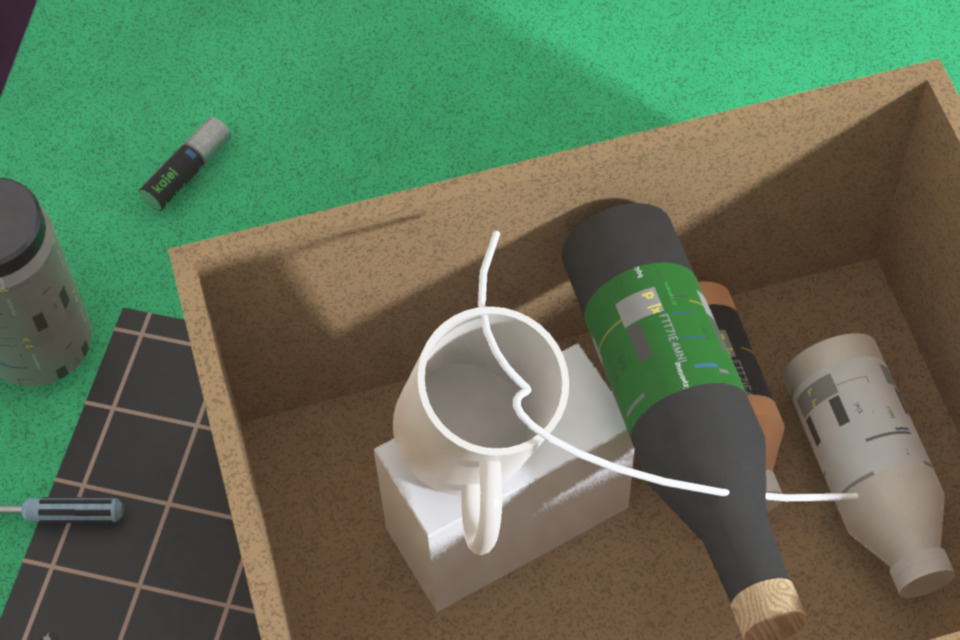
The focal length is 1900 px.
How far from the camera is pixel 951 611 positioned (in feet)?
3.254

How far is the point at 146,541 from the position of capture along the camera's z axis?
1.026 m

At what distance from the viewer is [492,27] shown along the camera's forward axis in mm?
1204

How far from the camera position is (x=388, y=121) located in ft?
3.832

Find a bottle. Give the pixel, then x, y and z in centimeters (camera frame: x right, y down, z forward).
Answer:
[872,458], at (20.2, 7.1, 98.0)

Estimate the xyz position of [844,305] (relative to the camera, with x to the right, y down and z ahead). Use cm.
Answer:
(20.9, -0.8, 108.8)

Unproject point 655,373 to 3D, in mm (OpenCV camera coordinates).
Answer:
(83, 25, 904)

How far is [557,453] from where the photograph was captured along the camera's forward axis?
0.937 metres

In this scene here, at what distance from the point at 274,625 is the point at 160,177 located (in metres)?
0.391

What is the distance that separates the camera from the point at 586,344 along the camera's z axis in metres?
1.079

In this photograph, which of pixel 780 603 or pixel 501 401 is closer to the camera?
pixel 780 603

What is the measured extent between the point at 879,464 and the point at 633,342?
15.8cm

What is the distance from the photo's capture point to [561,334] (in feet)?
3.530

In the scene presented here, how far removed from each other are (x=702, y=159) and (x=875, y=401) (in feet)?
0.522

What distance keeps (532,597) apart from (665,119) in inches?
12.82

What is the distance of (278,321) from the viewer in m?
0.981

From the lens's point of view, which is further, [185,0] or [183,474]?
[185,0]

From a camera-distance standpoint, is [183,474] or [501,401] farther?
[183,474]
